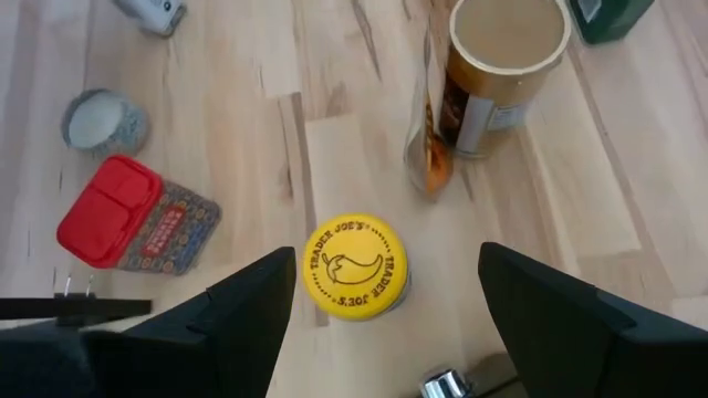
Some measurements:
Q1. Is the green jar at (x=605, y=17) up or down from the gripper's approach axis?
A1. Move up.

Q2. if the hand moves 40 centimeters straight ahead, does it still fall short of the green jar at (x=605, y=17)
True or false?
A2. False

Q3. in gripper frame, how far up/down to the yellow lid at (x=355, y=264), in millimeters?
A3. Move the gripper 24 millimeters down.

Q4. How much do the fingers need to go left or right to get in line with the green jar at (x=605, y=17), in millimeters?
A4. Something like 171 millimeters right.

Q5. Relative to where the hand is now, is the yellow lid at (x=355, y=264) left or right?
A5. Left, I think.

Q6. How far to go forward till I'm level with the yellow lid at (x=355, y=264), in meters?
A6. 0.042 meters along the approach axis.

